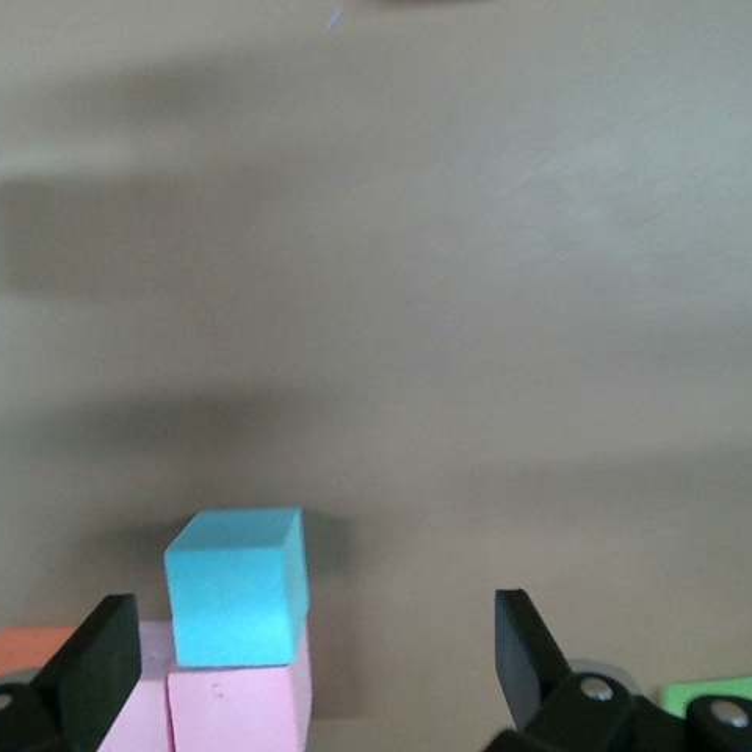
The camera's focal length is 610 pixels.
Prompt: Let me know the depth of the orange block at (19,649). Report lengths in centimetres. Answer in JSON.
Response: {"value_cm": 34.7}

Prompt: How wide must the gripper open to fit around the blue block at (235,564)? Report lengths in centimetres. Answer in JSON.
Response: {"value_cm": 7.5}

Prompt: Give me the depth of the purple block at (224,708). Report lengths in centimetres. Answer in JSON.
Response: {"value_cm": 30.4}

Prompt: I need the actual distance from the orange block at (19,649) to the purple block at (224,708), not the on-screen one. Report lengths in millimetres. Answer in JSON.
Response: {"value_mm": 136}

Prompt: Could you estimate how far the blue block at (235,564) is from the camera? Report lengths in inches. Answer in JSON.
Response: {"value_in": 11.5}

